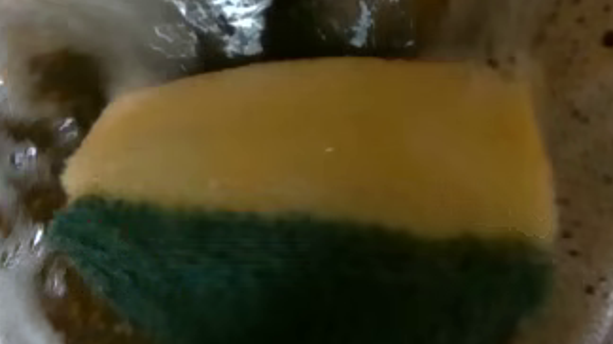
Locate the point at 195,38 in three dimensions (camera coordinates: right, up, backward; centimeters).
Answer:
(-1.4, 1.7, -7.8)

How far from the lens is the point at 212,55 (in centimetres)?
7.8

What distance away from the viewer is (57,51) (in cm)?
8.0

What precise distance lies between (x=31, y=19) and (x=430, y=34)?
0.051 m

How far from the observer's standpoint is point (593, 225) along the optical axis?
0.080 metres

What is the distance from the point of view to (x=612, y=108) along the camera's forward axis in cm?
7.4

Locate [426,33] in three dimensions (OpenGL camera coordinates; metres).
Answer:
(0.015, 0.017, -0.074)

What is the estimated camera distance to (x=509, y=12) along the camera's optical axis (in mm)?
72

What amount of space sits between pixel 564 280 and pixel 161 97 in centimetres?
5.9

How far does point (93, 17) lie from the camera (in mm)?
78

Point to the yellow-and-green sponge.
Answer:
[311,174]

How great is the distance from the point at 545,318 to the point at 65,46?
7.5 centimetres

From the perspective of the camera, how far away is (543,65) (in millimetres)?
73

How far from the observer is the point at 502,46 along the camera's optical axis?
7.3cm
